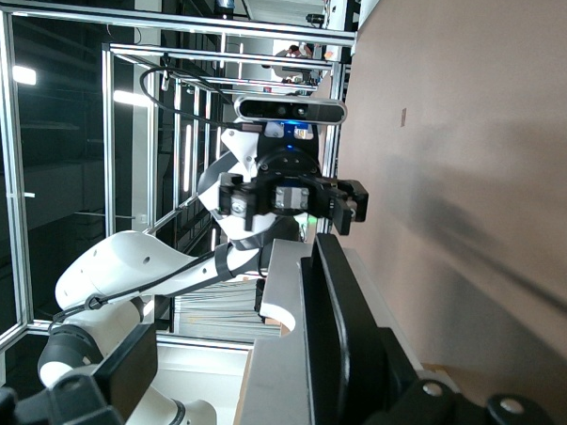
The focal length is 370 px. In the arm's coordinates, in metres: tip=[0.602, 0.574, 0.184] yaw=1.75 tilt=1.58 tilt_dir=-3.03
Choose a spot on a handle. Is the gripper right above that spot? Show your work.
Handle: at (340, 322)
Going straight down, the gripper lands at: (310, 336)
Gap right in the image ≈ 0.016 m
Gap up in the image ≈ -0.022 m, ignoring height (the point only appears above the landing spot because of the viewpoint)
Image right, in the arm's axes = (cos(yaw), sin(yaw)) = (cos(1.75), sin(1.75)) = (-0.178, 0.984)
Image up, in the arm's axes = (-sin(yaw), cos(yaw)) = (-0.984, -0.178)
Move = gap right · image right + gap up · image up = 0.016 · (-0.178, 0.984) + (-0.022) · (-0.984, -0.178) = (0.019, 0.020) m
Target = tip + move = (0.602, 0.574) + (0.019, 0.020) = (0.621, 0.594) m
Distance to move = √(0.019² + 0.020²) = 0.028 m
Lined up (within 0.02 m)? 0.028 ≥ 0.02, so no
